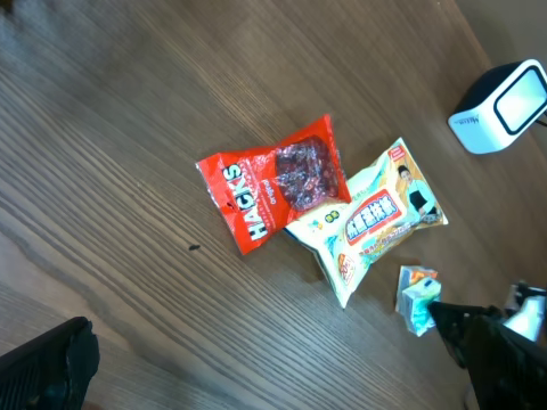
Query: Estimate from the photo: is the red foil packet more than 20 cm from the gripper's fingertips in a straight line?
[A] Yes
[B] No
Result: A
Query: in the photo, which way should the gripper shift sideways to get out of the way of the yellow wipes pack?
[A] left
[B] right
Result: A
